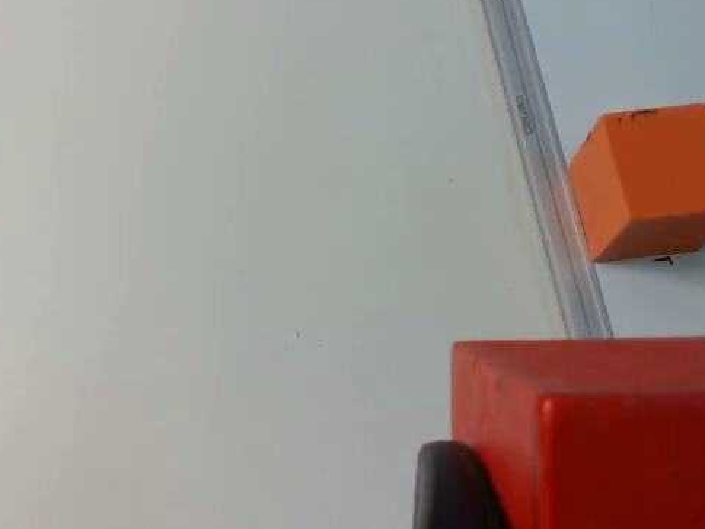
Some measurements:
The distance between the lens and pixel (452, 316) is 16 inches.
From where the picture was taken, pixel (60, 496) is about 14 inches away.
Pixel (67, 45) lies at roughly 18 inches from the camera.
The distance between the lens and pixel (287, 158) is 17 inches.
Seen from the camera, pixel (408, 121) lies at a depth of 17 inches.
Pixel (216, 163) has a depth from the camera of 17 inches.
